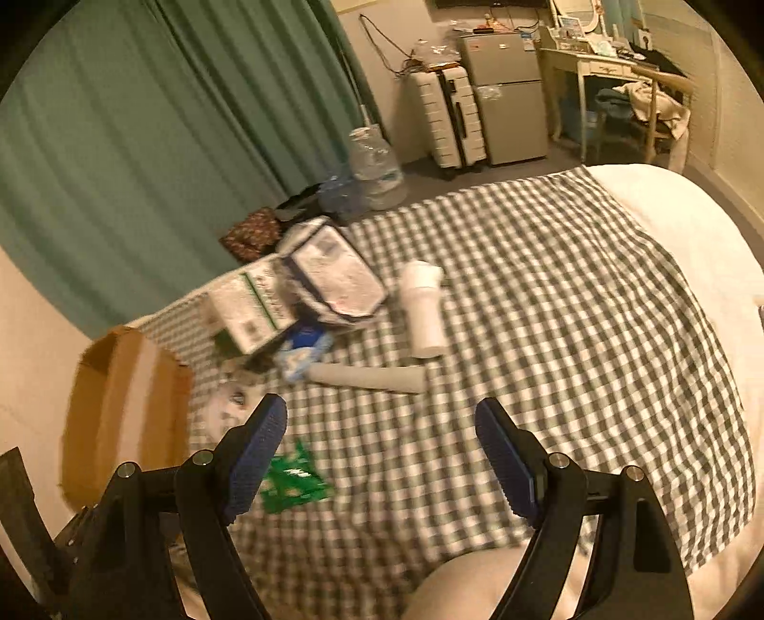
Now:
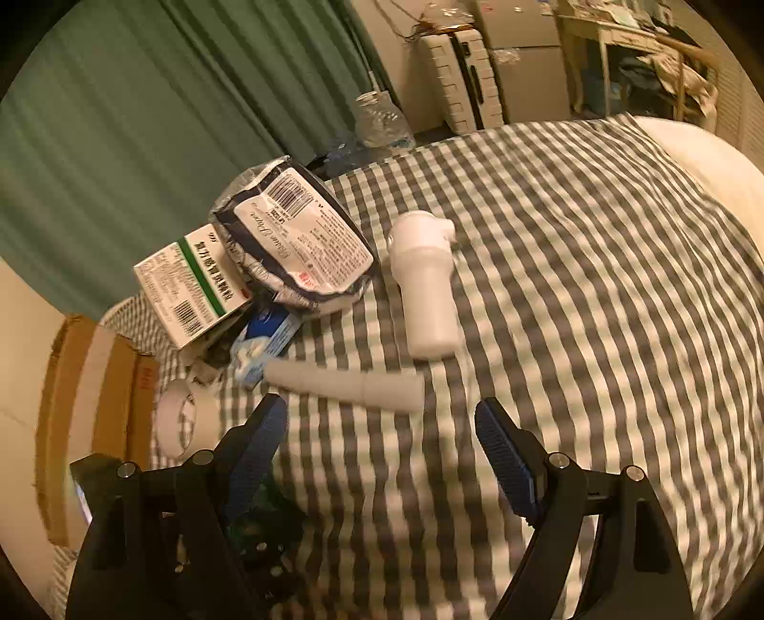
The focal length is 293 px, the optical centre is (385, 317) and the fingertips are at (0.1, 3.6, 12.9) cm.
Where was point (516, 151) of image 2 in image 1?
[487, 209]
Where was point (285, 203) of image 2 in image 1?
[327, 252]
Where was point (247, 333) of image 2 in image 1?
[293, 344]
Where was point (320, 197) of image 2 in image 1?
[349, 249]
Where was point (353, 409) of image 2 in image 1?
[374, 394]
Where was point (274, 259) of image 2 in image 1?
[319, 292]
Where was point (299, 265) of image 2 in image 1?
[337, 297]
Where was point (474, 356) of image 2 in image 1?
[456, 355]
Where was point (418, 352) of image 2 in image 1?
[419, 354]
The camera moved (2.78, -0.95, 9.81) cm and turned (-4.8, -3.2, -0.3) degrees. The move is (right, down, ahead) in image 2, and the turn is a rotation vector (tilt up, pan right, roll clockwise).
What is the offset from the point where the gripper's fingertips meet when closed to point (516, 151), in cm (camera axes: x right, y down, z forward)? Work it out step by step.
Same point in image 1: (487, 209)
Lens distortion: too large to triangulate
Estimated depth: about 22.5 cm
Right of the camera: about 12.5 cm
Down from the camera: about -15.8 cm
Offset = (right, down, depth) - fingertips = (12.5, -15.8, 22.5) - (0.1, 3.6, 12.9) = (12.4, -19.4, 9.6) cm
Between the fingers? no
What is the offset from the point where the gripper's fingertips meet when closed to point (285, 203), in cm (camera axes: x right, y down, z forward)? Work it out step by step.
Same point in image 1: (327, 252)
Lens distortion: too large to triangulate
Estimated depth: about 19.0 cm
Right of the camera: about -7.1 cm
Down from the camera: about -8.2 cm
Offset = (right, down, depth) - fingertips = (-7.1, -8.2, 19.0) - (0.1, 3.6, 12.9) = (-7.2, -11.8, 6.1) cm
Between the fingers? no
